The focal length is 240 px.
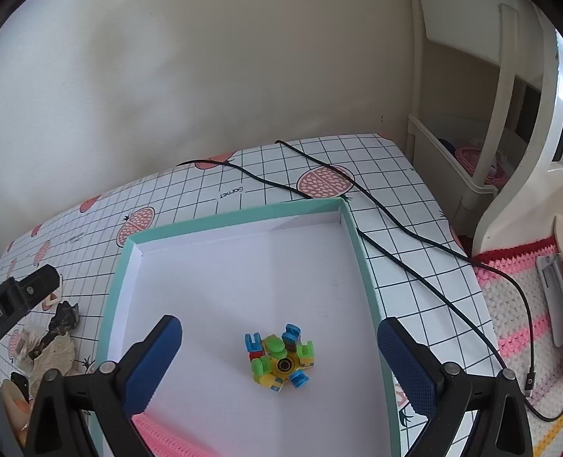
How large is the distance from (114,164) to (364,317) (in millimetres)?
535

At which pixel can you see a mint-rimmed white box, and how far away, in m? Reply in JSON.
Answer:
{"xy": [362, 260], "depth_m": 0.168}

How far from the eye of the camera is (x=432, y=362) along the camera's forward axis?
0.201 ft

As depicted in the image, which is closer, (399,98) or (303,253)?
(303,253)

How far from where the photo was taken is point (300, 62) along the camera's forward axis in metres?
0.31

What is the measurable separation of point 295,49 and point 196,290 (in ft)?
1.20

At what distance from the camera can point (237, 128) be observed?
0.40 metres

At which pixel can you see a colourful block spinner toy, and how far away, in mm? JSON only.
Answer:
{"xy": [279, 357], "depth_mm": 120}

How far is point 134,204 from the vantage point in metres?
0.32

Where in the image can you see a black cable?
[389, 215]

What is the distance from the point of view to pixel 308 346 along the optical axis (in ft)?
0.40

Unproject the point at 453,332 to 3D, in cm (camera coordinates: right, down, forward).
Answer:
(13.8, 7.9, 13.8)

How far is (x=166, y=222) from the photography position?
0.892 feet

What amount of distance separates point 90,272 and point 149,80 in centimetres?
32.1

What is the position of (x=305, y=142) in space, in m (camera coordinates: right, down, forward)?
(0.036, -0.127, 0.332)

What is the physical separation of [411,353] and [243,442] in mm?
132

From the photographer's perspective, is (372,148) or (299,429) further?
(372,148)

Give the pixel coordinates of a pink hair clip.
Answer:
(181, 447)

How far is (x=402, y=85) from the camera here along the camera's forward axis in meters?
0.33

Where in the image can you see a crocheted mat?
[523,323]

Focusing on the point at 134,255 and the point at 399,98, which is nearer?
the point at 134,255

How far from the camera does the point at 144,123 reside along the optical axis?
1.178ft
